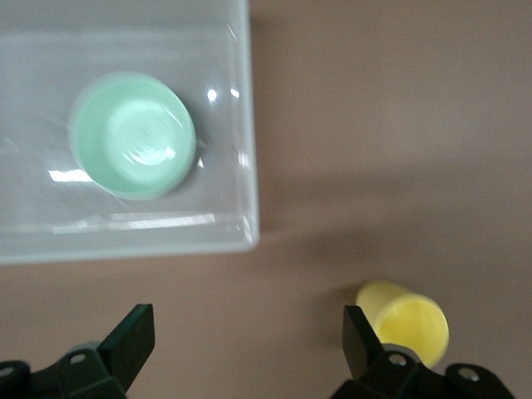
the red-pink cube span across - not in view
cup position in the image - (403, 319)
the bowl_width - 14.7 centimetres
